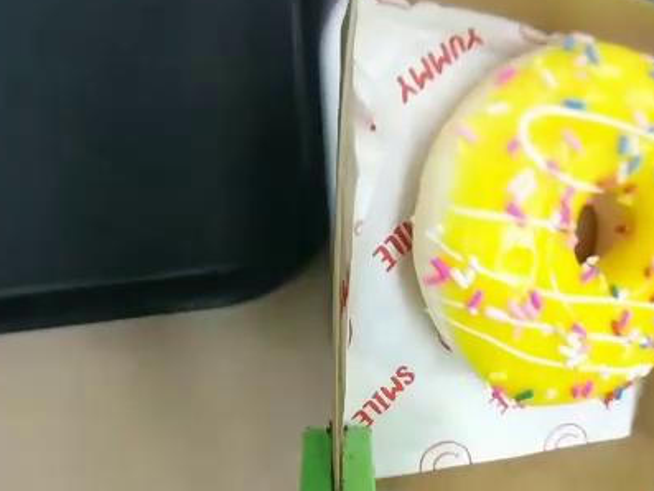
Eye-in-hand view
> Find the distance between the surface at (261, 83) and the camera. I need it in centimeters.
25.8
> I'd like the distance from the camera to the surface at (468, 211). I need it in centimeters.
11.8
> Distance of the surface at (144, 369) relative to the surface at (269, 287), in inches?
2.8
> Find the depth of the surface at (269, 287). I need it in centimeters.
26.8
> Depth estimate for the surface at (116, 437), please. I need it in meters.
0.271
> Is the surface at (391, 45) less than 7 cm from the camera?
no
